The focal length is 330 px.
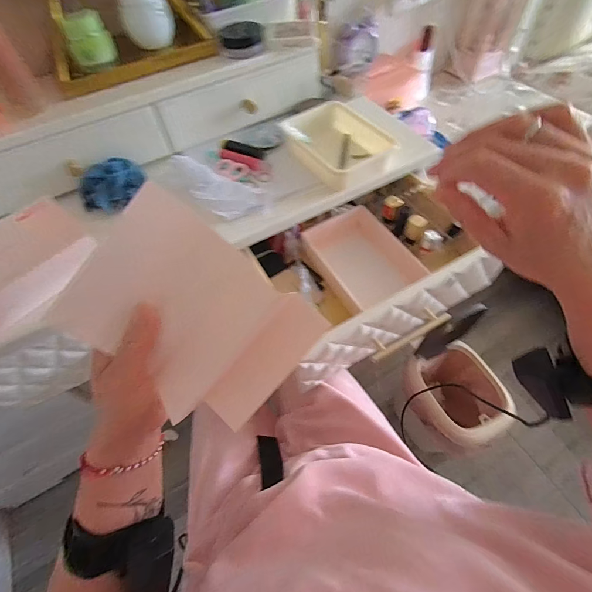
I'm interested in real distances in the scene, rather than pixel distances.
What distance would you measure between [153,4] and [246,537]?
2.286ft

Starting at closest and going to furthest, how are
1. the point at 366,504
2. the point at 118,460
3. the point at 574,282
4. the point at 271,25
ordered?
the point at 574,282
the point at 118,460
the point at 366,504
the point at 271,25

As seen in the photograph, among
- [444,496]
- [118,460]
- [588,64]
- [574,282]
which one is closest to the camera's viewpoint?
[574,282]

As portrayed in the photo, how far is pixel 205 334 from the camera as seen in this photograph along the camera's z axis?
0.809 ft

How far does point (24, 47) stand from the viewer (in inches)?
17.63

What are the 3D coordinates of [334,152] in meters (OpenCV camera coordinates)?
(0.066, -0.243, 0.564)

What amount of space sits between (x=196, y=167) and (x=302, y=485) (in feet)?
1.534

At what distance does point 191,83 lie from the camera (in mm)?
562

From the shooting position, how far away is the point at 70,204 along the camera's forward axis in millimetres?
492

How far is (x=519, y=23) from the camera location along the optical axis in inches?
34.19

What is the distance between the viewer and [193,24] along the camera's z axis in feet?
1.714

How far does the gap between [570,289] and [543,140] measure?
104 mm

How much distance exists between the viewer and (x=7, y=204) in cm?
51.4

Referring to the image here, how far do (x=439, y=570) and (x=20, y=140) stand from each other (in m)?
0.706

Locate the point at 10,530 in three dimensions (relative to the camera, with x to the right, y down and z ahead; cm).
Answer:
(-77.4, 63.8, 90.6)

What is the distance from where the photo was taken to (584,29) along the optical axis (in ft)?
3.266

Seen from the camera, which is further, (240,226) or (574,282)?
(240,226)

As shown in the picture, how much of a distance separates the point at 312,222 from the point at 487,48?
0.754 meters

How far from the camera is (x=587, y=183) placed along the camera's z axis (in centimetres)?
18.5

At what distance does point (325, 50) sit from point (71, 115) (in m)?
0.515

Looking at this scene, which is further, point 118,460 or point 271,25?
point 271,25

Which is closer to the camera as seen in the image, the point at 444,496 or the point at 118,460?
the point at 118,460

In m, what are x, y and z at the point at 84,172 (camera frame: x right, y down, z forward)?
(-0.324, -0.189, 0.512)
